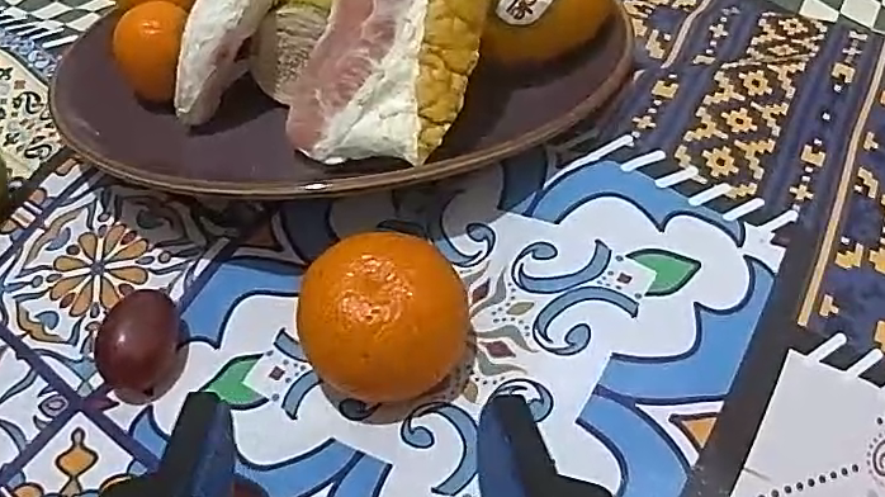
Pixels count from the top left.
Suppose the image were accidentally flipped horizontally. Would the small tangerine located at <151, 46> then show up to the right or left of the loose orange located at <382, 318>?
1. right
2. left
1. right
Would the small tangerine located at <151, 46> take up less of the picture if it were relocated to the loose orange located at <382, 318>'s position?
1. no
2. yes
1. no
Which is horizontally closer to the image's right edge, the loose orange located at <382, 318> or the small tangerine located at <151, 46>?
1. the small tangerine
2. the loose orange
2. the loose orange
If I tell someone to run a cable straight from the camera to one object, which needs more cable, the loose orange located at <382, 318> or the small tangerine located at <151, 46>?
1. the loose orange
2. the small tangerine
2. the small tangerine
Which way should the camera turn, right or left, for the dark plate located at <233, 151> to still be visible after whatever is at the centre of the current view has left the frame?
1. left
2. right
1. left
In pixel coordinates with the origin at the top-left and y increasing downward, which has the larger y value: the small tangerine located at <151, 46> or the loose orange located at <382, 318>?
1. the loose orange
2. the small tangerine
1. the loose orange
